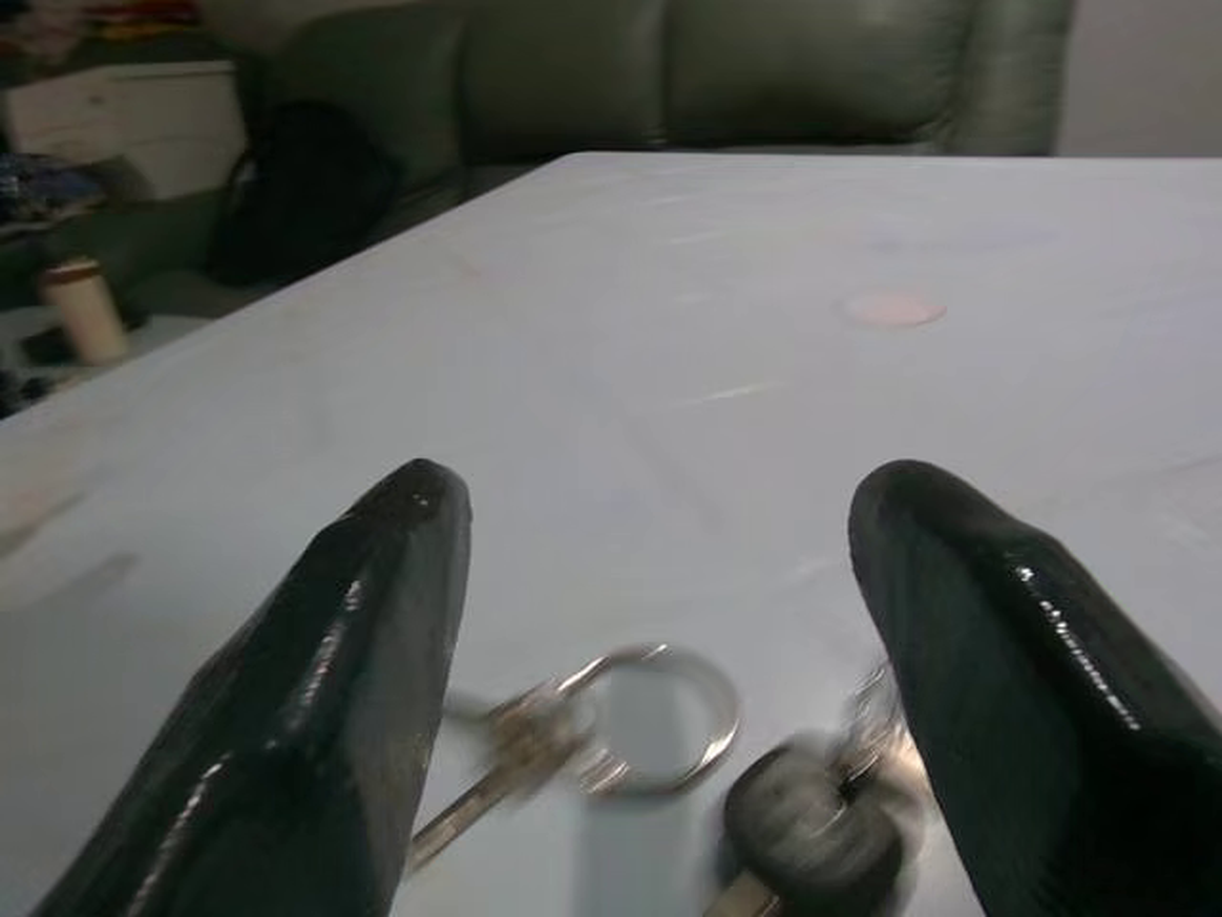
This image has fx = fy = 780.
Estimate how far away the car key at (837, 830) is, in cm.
14.1
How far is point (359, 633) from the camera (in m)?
0.065
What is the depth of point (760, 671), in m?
0.182
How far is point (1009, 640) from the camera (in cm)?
6.7
